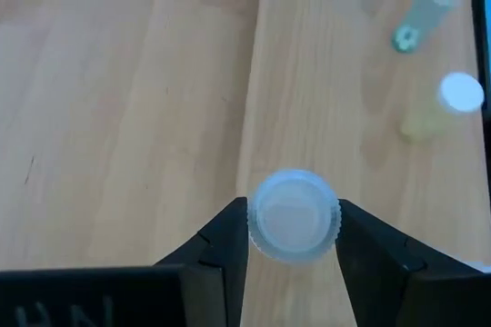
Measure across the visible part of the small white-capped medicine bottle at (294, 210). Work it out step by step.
Physical span ≈ 3.2 cm
Edge pixels: (294, 169), (294, 262)
Span in the image = 262 - 169 = 93 px
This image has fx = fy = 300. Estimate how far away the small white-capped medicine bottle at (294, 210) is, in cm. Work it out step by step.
Depth = focal length × physical span / span in the image = 300 × 3.2 / 93 = 10.3 cm
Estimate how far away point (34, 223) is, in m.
0.243
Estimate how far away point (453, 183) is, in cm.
22.8
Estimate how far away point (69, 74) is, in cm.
27.9
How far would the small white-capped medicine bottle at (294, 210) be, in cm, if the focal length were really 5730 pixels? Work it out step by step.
Depth = focal length × physical span / span in the image = 5730 × 3.2 / 93 = 197.2 cm
